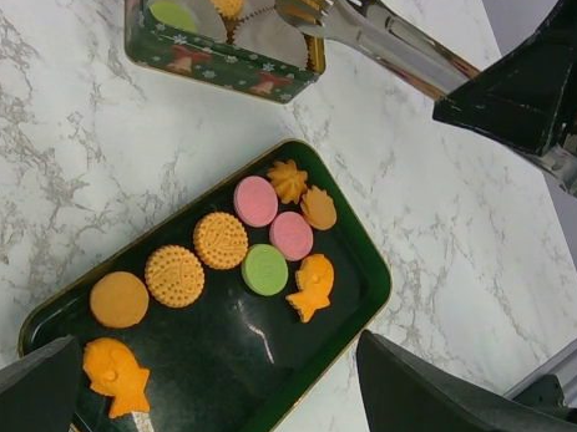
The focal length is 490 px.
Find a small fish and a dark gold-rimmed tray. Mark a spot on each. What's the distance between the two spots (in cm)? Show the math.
Small fish: at (112, 370), depth ≈ 33.4 cm
Dark gold-rimmed tray: at (232, 359), depth ≈ 39.8 cm
Gap across the image ≈ 8.3 cm
Depth gap = 39.8 - 33.4 = 6.4 cm
Distance = sqrt(gap across the image^2 + depth gap^2) = sqrt(8.3^2 + 6.4^2) = 10.5 cm
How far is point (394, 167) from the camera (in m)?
0.538
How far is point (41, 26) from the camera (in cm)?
37.1
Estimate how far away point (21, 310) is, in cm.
33.2
